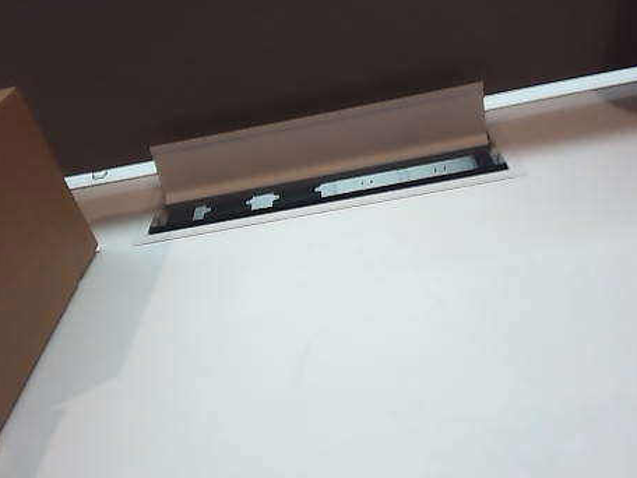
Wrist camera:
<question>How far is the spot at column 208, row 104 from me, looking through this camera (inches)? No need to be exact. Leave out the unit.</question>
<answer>28</answer>
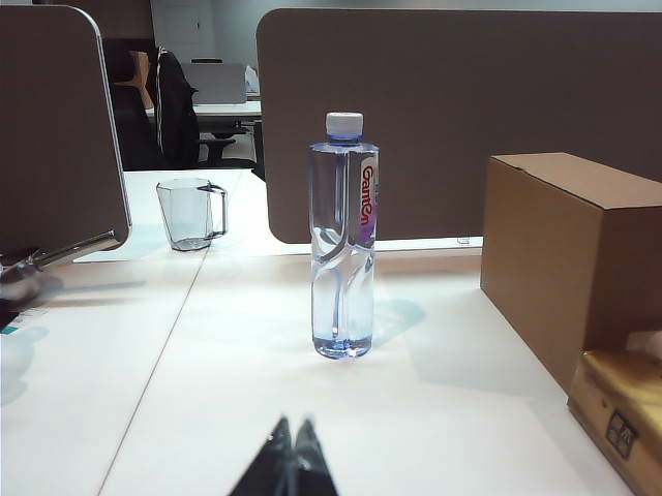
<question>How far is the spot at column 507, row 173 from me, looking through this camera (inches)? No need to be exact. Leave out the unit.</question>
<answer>20</answer>
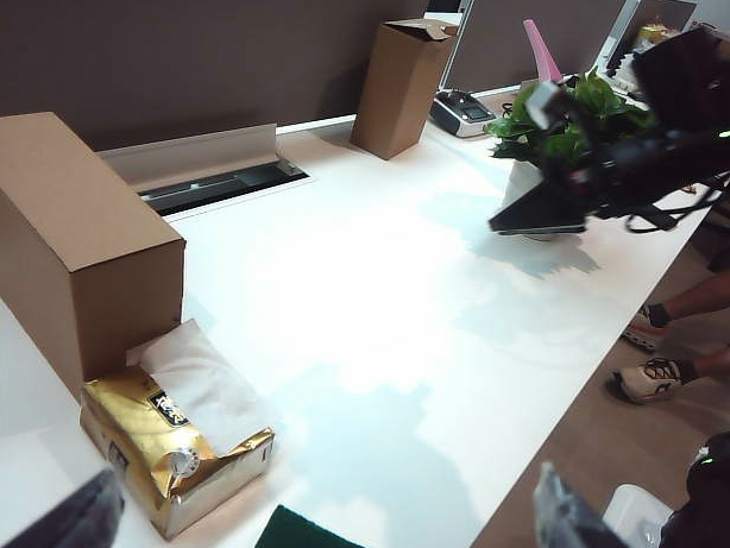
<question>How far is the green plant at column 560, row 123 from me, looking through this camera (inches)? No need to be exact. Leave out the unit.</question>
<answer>19</answer>
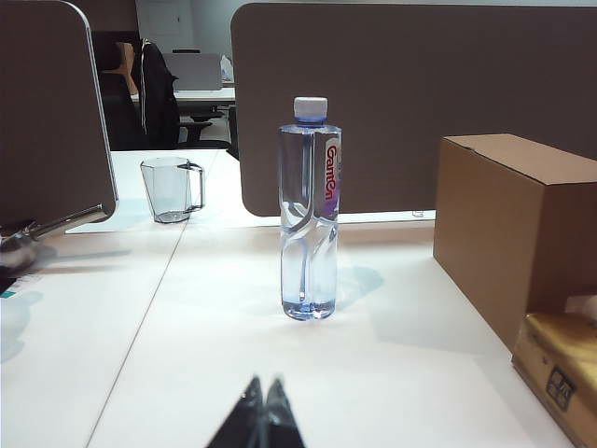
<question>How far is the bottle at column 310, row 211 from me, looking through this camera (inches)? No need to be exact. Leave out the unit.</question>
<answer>17</answer>
